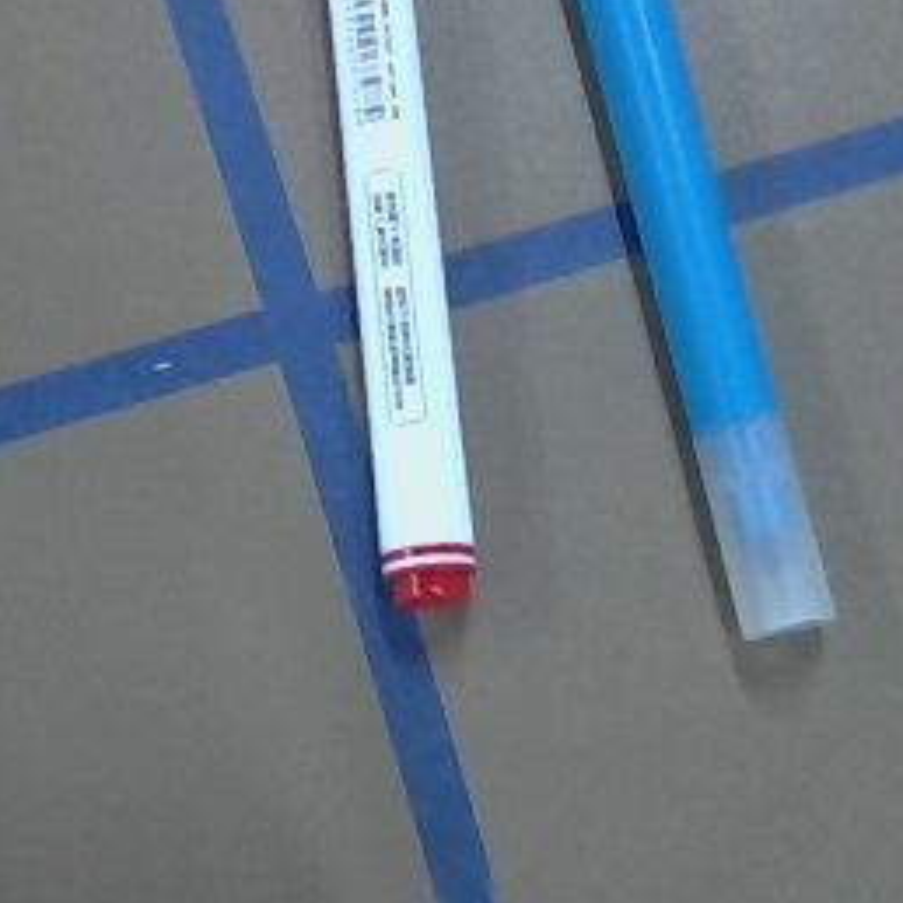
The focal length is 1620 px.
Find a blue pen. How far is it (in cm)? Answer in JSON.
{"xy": [775, 572], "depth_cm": 26.5}
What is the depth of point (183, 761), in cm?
27.3
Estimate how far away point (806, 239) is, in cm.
28.5
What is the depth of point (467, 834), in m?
0.270
